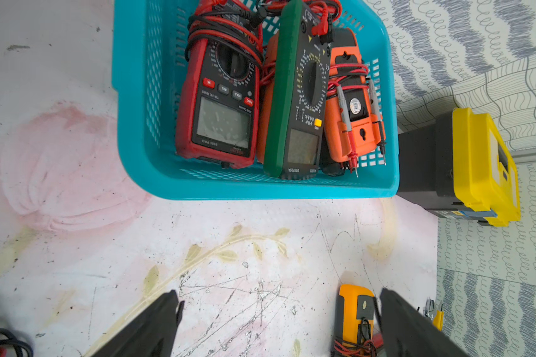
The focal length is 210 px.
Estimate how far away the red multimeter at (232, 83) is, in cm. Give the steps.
Physical size: about 7.9 cm
Opposite edges: (185, 80), (258, 86)
Size in pixels = sqrt((258 - 185)^2 + (86 - 80)^2) = 73 px
Distance from the camera = focal length * physical size / size in pixels = 210 * 7.9 / 73 = 22.7 cm
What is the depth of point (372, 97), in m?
0.30
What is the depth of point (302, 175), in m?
0.25
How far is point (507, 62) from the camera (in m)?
0.40
